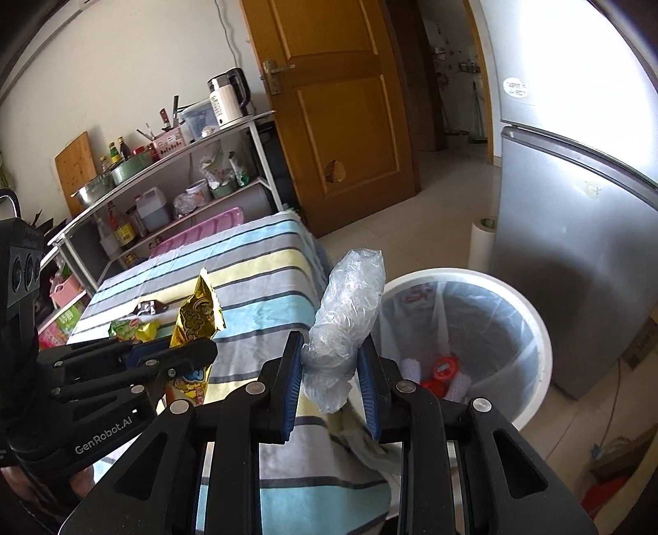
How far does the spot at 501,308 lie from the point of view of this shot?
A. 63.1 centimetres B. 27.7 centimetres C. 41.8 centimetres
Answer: B.
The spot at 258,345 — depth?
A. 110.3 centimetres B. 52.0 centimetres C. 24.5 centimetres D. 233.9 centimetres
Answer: C.
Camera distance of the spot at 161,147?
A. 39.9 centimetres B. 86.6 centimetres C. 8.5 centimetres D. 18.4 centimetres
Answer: B.
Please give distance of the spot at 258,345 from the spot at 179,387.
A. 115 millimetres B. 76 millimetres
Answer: A.
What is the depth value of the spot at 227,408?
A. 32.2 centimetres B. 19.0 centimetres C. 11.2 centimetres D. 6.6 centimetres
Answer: D.
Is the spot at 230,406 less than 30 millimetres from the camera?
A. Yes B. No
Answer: B.
